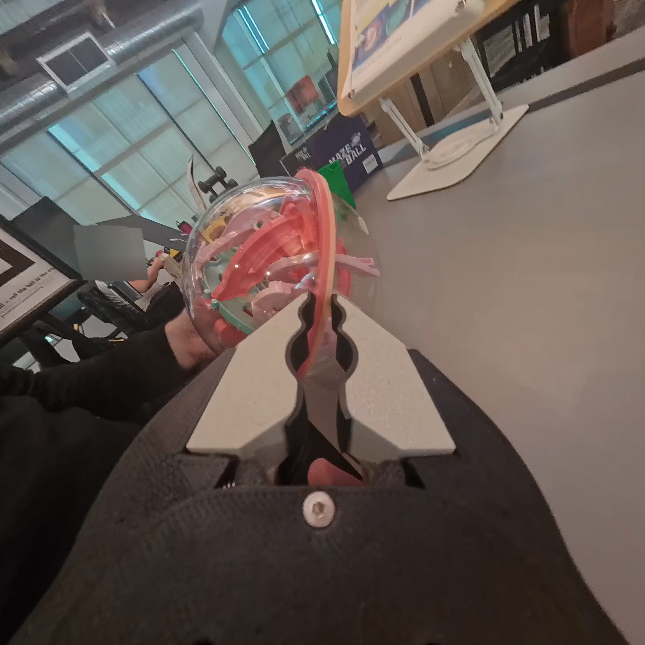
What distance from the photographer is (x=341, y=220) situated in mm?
157

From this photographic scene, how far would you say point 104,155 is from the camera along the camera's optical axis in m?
4.135

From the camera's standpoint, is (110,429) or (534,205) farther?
(110,429)

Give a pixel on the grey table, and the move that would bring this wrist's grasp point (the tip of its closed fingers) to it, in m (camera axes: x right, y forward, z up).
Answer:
[506,279], offset (0.158, 0.081, 0.022)

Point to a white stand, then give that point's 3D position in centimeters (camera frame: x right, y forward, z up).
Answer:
(450,153), at (22.7, 48.0, 29.9)

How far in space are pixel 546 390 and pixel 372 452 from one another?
0.151 m

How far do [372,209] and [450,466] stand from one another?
0.557 m

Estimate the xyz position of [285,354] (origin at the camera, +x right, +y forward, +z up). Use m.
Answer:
(-0.013, 0.091, -0.011)

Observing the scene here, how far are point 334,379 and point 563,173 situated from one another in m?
0.325

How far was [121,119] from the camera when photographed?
13.586 feet

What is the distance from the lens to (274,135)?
1.590 metres

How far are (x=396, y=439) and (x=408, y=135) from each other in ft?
2.018

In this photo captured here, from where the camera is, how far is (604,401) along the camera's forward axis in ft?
0.466

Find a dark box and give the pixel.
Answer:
(335, 157)

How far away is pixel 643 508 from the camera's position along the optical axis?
112 mm

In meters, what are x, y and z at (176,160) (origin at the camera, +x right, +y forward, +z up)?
(-2.483, 4.592, 2.756)

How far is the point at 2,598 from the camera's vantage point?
0.157 meters

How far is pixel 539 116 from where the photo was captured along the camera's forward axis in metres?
0.408

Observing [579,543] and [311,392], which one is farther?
[311,392]

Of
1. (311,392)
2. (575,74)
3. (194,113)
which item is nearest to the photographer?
(311,392)

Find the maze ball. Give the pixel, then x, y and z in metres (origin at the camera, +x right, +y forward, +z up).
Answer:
(258, 265), at (-0.036, 0.151, 0.032)
